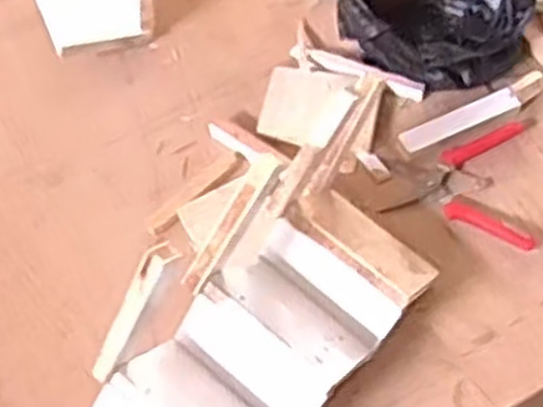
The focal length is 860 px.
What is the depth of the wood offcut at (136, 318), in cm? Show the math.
Edge pixels: (168, 244), (99, 384)
Actual span ≈ 13.0 cm
Span in pixels = √((168 - 99)² + (384 - 244)²) = 156 px
Depth = focal length · actual span / span in pixels = 860 · 13.0 / 156 = 71.7 cm
